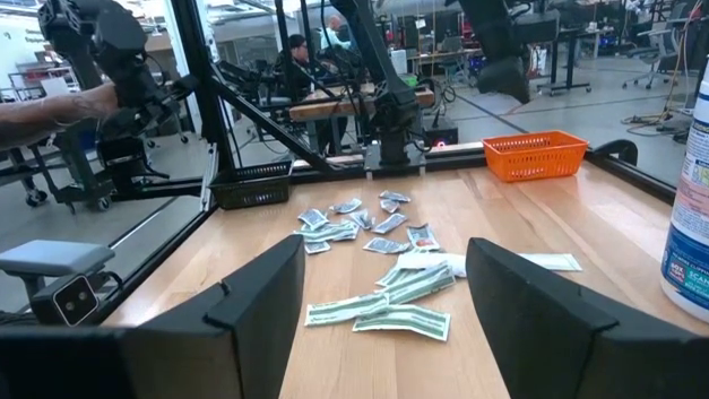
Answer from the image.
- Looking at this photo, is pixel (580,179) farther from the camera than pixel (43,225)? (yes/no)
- No.
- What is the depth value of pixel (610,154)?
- 637 mm.
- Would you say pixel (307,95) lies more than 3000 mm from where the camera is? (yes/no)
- No.
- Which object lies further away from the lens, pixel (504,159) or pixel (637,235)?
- Pixel (504,159).
